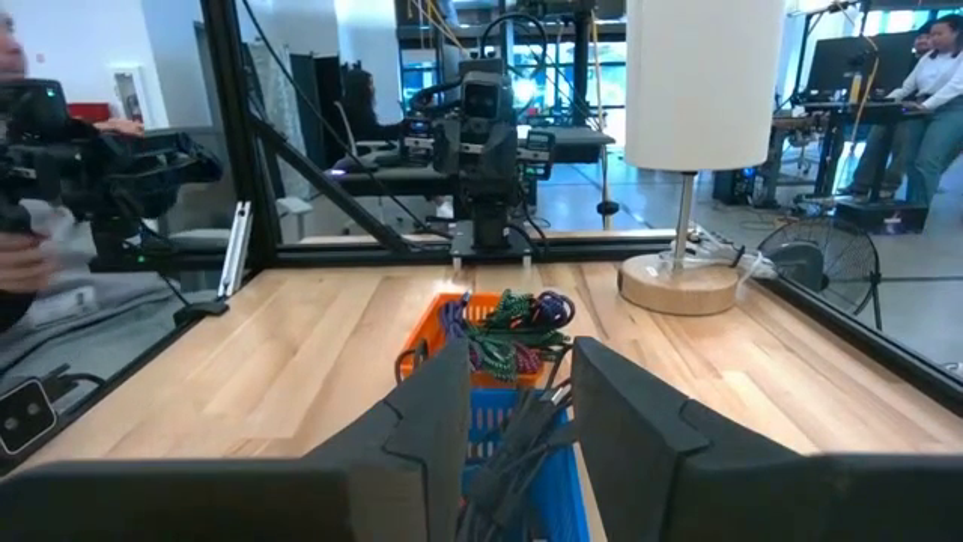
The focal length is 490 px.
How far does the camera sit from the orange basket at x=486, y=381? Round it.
about 35 centimeters
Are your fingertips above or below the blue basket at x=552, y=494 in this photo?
above
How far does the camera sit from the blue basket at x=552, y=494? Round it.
about 26 centimeters
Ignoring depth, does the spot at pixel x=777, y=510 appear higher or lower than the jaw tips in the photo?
lower
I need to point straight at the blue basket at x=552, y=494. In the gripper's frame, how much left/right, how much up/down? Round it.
3 centimeters to the right, 15 centimeters down
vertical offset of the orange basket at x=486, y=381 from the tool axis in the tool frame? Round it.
14 centimeters down
